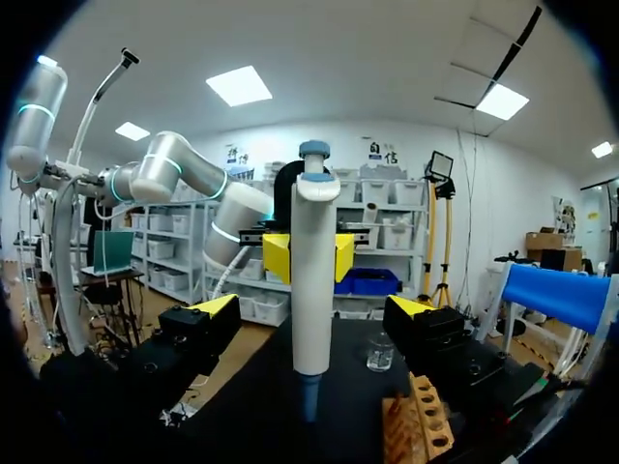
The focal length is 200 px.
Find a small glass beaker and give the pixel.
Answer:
(378, 352)

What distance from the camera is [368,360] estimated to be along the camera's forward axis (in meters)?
0.386

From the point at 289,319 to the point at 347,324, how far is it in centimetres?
20.7

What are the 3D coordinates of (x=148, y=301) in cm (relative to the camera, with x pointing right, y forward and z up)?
(-228.4, 198.9, -104.1)

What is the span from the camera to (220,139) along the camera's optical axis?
2805 millimetres

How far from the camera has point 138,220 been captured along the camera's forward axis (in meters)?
2.549

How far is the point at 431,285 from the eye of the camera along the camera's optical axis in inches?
81.48

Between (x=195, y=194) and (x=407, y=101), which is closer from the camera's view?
(x=407, y=101)

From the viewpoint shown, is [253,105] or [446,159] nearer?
[446,159]

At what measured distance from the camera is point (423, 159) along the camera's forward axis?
2.221 meters

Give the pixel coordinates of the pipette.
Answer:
(312, 262)

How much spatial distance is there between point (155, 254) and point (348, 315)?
278.4cm

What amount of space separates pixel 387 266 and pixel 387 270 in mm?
101

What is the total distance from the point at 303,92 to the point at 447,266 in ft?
7.896

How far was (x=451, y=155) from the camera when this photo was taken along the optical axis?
2.143 metres

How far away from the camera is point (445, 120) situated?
2020 millimetres

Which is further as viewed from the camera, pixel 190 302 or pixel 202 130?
pixel 202 130

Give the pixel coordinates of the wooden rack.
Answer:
[419, 419]

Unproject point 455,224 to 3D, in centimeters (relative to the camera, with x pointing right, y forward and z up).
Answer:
(174.5, 208.5, 1.4)

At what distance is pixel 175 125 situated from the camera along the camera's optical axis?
2437 mm
